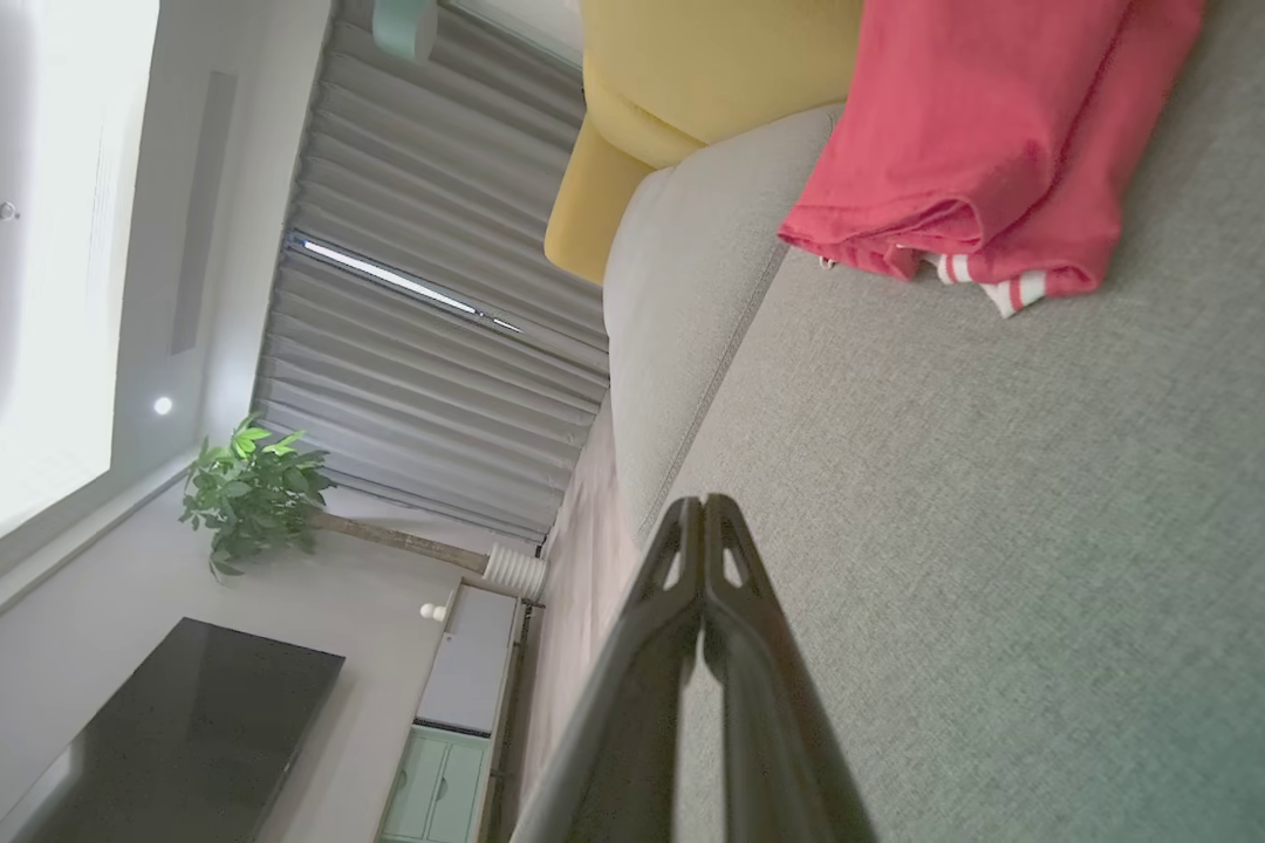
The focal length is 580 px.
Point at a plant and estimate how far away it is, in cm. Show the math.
Pixel: (255, 501)
Endpoints: (235, 430), (272, 548)
Span in the image = √((272 - 235)² + (548 - 430)²) = 124 px
Actual span ≈ 65.0 cm
Depth = focal length × actual span / span in the image = 580 × 65.0 / 124 = 304.0 cm
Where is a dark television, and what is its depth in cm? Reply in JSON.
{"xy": [166, 774], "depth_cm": 193.6}
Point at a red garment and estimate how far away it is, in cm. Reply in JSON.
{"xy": [995, 127], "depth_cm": 17.5}
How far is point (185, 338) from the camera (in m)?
3.093
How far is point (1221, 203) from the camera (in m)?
0.133
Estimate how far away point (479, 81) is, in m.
2.988
